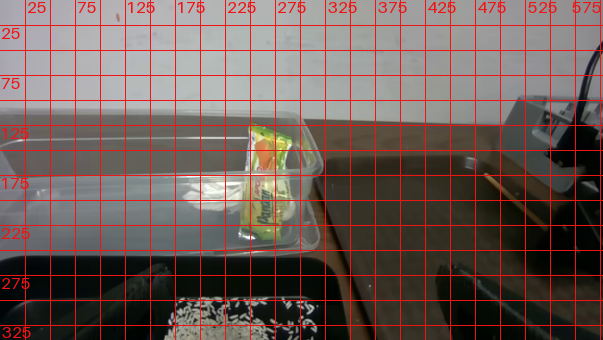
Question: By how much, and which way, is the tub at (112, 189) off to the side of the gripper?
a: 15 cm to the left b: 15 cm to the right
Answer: a

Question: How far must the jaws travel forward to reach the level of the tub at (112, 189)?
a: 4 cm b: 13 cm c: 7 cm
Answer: b

